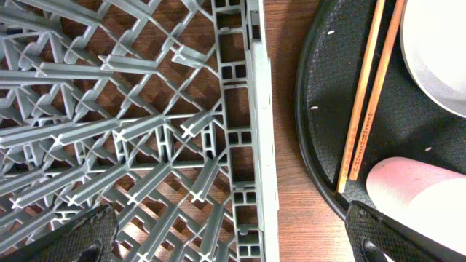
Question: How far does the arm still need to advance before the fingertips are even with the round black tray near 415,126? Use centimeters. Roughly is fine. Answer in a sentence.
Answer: The approach depth from the fingertips to the round black tray near 415,126 is about 15 centimetres.

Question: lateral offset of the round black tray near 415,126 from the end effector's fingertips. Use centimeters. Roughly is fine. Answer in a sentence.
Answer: The left/right gap between the gripper fingers and the round black tray near 415,126 measures 19 centimetres right.

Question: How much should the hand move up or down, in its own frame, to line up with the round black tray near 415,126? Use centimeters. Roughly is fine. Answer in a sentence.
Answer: For the arm to point straight at the round black tray near 415,126, its up/down shift in the gripper's frame is 3 centimetres down.

